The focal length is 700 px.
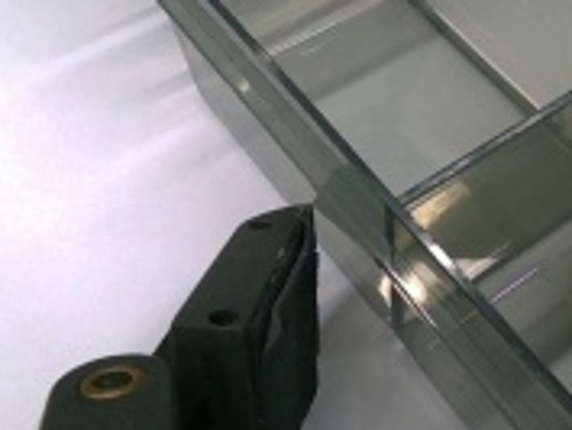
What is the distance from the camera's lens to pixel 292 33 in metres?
0.143

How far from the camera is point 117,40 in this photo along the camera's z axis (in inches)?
5.89

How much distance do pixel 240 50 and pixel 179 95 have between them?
0.056 meters

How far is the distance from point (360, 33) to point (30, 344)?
81 mm

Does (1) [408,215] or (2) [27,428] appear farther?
(2) [27,428]

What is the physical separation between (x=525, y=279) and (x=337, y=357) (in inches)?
1.27

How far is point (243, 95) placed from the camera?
0.091 m

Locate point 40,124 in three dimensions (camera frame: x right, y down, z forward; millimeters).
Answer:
(-43, -16, 140)

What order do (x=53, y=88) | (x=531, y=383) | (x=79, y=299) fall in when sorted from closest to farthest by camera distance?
(x=531, y=383), (x=79, y=299), (x=53, y=88)

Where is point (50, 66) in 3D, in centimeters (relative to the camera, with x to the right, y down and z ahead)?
(-4.4, -2.8, 14.8)

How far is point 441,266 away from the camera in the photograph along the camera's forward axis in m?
0.065

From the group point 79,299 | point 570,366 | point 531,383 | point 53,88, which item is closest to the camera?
point 531,383

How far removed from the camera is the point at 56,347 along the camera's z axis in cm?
11.5

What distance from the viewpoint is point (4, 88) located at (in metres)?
0.146

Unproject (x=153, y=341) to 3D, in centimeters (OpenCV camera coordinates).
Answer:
(-2.0, 2.0, 11.3)

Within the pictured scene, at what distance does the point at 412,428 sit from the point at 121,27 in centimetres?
9.9

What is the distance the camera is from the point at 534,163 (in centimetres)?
8.3

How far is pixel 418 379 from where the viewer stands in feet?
0.339

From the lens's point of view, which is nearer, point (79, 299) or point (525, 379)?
point (525, 379)

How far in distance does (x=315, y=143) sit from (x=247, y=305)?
20 mm

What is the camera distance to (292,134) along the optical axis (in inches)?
3.31

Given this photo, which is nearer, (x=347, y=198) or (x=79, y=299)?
(x=347, y=198)

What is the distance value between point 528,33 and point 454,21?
0.074 ft
